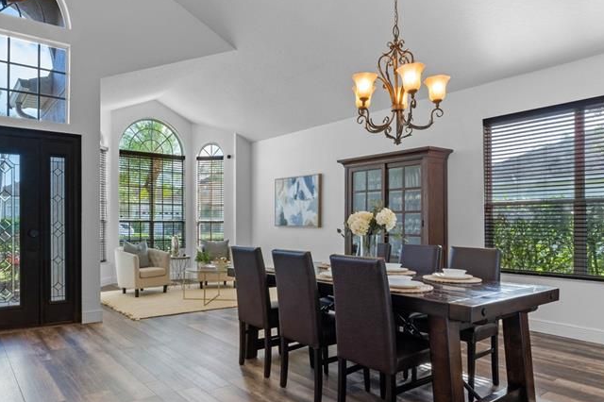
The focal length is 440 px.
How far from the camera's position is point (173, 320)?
485 cm

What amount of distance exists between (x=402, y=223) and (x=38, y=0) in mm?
4761

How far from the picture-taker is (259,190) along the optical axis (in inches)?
324

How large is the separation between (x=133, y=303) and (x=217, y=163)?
3.52 m

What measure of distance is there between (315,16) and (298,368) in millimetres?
3558

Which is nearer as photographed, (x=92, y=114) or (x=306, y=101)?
(x=92, y=114)

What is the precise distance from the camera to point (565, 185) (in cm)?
457

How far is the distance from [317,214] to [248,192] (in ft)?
6.29

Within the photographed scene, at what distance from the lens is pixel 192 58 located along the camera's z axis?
5456 mm

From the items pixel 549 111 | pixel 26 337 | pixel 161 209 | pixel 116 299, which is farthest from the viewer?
pixel 161 209

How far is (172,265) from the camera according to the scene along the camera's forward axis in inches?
303

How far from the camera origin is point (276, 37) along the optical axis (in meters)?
5.32

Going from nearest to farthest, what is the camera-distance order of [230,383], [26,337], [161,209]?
[230,383], [26,337], [161,209]

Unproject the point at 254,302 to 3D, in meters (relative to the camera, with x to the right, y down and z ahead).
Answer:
(-0.37, 0.77, 3.25)

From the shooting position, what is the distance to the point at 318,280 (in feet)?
10.0

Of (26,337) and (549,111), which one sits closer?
(26,337)

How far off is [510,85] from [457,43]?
2.62 feet

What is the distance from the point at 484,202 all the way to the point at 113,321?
434 centimetres

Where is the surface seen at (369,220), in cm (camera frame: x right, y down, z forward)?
(43, 13, 298)

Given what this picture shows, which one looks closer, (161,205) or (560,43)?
(560,43)

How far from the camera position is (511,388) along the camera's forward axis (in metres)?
2.77

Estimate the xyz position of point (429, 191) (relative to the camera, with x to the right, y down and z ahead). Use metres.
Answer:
(1.40, -0.10, 5.11)

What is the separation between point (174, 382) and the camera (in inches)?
117
